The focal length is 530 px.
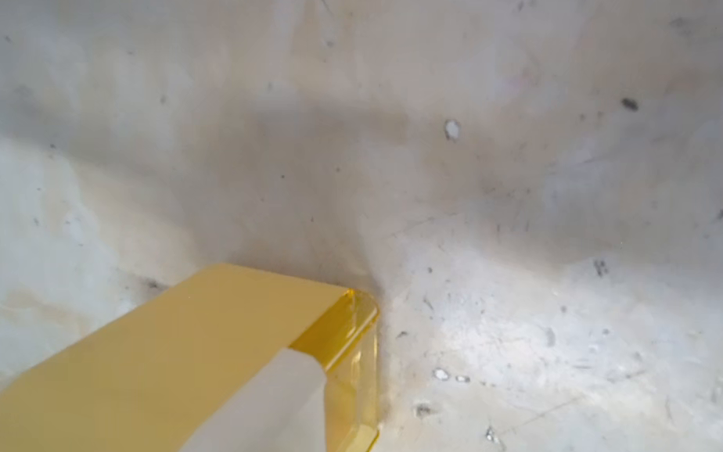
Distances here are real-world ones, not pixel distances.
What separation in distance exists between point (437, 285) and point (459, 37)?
0.059 m

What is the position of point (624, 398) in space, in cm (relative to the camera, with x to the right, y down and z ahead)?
(6.5, 4.0, 12.7)

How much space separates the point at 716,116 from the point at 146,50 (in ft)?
0.463

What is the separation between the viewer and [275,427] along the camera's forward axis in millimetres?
104

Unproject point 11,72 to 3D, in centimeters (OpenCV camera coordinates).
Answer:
(-11.7, -4.8, 18.1)

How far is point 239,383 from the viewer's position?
0.114 metres

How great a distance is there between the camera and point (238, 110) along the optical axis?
0.474ft

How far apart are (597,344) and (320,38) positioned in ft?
0.313

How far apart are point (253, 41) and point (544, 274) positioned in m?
0.090

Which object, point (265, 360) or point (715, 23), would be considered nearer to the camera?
point (715, 23)

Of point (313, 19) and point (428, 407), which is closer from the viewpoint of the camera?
point (313, 19)

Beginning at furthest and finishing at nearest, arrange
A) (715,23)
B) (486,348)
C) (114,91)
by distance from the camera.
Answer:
(114,91) > (486,348) > (715,23)

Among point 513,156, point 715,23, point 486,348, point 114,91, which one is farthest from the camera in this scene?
point 114,91

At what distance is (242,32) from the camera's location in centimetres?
13.5

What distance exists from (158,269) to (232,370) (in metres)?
0.080

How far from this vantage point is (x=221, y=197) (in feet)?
0.525

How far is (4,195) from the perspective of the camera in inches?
8.41

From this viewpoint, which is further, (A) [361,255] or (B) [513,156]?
(A) [361,255]

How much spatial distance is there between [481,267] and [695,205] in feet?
0.159

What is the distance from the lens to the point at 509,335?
0.442ft

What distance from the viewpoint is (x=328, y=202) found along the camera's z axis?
0.143 m

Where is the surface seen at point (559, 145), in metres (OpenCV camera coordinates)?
(0.043, -0.016, 0.111)

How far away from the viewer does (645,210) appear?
0.108m
